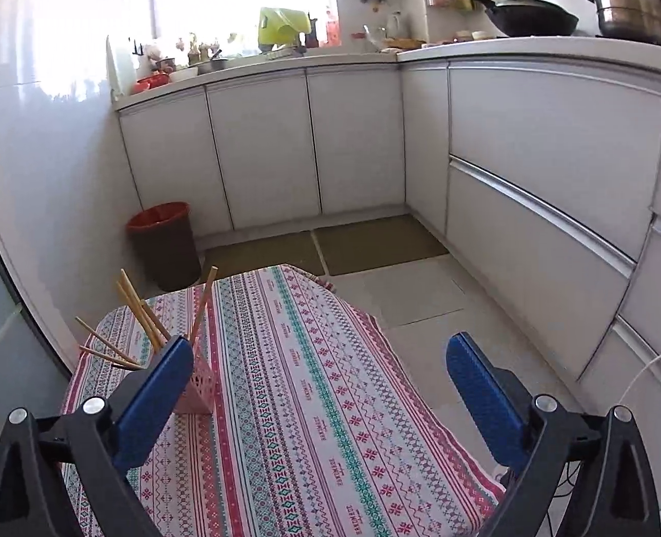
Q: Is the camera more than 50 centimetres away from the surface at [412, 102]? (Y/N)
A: Y.
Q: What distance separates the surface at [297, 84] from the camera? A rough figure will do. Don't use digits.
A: One hundred ten centimetres.
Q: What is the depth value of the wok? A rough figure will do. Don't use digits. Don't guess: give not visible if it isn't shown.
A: Fifty-seven centimetres.
